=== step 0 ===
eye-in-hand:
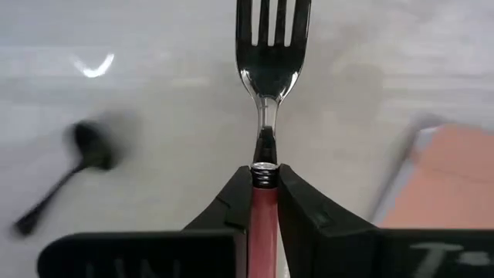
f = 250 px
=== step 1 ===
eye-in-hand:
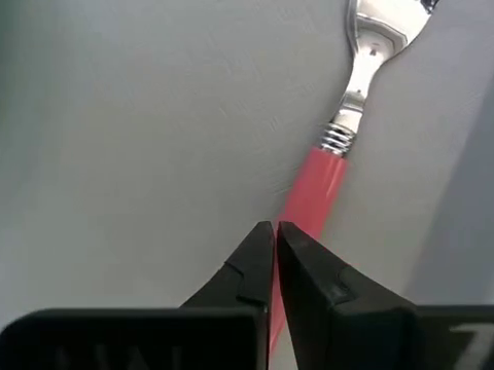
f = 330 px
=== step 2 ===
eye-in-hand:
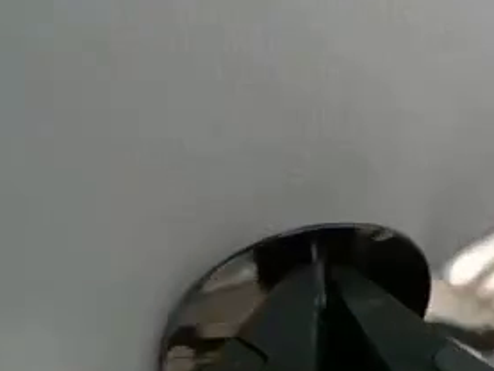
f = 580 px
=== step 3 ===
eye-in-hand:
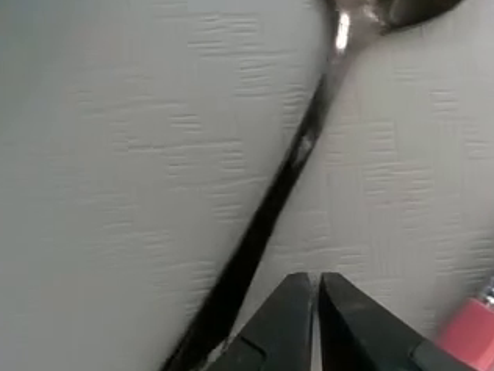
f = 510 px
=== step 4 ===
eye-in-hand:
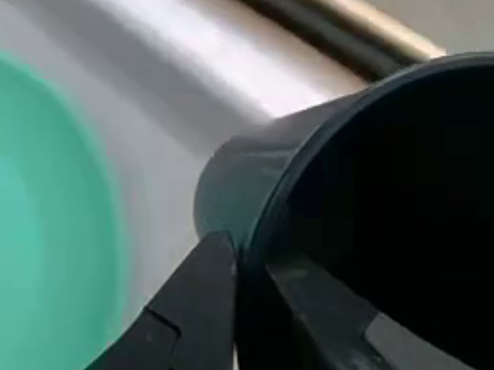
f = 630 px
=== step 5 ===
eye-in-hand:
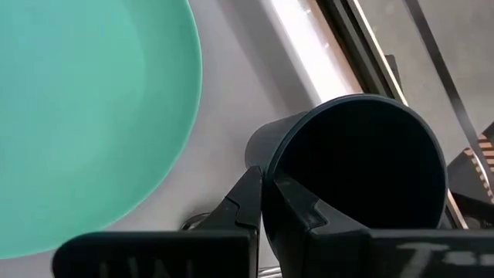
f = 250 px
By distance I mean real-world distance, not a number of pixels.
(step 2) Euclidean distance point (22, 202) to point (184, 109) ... 32 millimeters
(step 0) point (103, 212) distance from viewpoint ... 220 millimeters
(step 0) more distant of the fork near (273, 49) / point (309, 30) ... point (309, 30)
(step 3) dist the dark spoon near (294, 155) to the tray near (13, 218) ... 57 millimeters
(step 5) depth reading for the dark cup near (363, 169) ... 138 millimeters
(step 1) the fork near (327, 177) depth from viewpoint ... 107 millimeters
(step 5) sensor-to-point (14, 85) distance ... 167 millimeters
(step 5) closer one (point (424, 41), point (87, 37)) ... point (87, 37)
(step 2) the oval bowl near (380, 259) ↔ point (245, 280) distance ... 28 millimeters
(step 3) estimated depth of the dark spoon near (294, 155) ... 104 millimeters
